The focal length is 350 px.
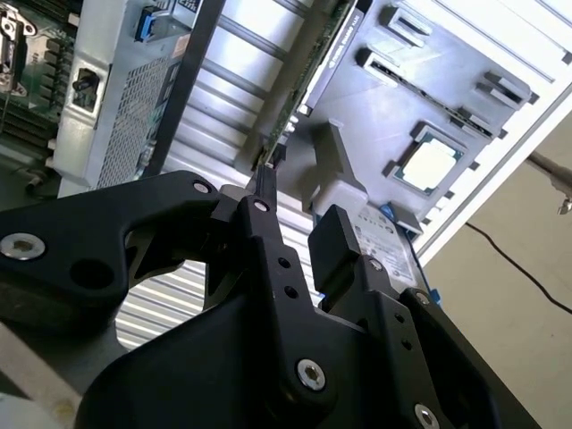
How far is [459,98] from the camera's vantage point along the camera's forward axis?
1.082 ft

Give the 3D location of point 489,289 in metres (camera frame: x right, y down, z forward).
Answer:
(0.915, 0.339, 1.570)

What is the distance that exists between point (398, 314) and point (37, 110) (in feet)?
1.202

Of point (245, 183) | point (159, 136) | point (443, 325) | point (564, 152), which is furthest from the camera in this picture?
point (564, 152)

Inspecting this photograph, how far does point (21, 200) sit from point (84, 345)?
309 millimetres

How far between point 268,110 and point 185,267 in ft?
0.753

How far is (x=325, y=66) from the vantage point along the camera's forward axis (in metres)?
0.248

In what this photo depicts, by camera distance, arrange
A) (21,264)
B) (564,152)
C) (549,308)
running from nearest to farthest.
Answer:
(21,264) → (564,152) → (549,308)

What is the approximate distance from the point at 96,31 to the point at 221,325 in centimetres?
15.0

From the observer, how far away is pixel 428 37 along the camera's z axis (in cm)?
30.2

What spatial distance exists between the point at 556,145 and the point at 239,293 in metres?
1.476

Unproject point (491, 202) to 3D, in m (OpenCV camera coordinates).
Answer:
(0.784, -0.042, 1.335)

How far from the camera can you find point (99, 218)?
0.076 metres

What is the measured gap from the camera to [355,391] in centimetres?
7.0

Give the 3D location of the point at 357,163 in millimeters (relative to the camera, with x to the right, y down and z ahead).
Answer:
(74, -52, 364)

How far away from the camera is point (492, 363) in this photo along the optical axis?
6.086 feet

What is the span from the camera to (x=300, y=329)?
0.228ft

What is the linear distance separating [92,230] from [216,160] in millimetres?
307

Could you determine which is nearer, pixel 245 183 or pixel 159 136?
pixel 159 136

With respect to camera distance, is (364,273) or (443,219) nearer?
(364,273)

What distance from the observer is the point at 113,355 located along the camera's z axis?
0.063 metres

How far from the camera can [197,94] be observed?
0.336 metres

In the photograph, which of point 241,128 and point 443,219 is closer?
point 241,128
